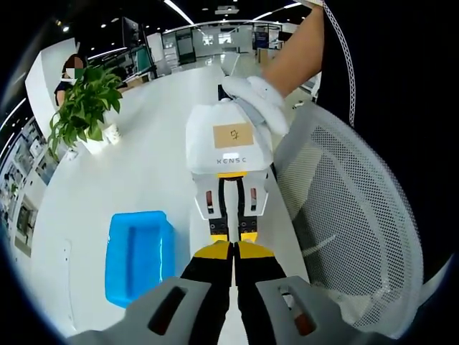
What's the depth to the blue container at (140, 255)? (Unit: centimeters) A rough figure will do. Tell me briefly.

21 cm or so.

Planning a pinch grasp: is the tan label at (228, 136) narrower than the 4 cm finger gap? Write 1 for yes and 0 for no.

1

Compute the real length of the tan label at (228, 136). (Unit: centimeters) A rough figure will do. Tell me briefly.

My estimate is 3 cm.

